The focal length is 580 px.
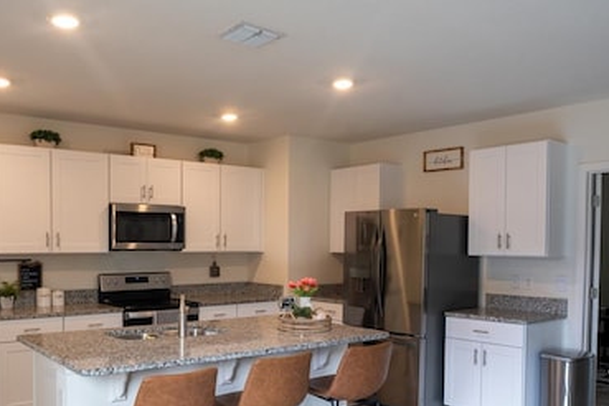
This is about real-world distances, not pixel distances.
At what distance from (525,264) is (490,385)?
111 centimetres

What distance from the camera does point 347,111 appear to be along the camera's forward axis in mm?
5022

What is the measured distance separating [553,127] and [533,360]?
1.89 m

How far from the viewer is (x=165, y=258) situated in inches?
227

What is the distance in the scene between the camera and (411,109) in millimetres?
5009

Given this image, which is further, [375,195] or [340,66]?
[375,195]

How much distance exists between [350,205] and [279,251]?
0.87m

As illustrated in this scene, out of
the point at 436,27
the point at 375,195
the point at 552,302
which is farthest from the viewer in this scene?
the point at 375,195

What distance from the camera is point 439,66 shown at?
152 inches

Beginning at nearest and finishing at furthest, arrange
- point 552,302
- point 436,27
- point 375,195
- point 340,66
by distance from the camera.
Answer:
point 436,27 → point 340,66 → point 552,302 → point 375,195

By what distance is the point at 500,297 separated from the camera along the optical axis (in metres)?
5.31

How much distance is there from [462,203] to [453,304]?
1005mm

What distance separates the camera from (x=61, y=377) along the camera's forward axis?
8.83ft

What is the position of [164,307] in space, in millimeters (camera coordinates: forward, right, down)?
(4953, -1237, 922)

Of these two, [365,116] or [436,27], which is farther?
[365,116]

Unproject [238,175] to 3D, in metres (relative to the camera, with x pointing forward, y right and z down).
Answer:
(6.03, -0.69, -0.27)

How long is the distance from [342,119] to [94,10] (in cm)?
291

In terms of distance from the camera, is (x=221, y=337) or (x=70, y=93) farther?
(x=70, y=93)

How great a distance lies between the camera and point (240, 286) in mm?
6311

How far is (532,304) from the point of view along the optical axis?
510cm

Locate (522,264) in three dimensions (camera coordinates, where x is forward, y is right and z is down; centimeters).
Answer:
(520, 183, 55)

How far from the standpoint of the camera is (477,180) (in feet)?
17.0

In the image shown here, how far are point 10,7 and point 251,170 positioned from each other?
11.8ft
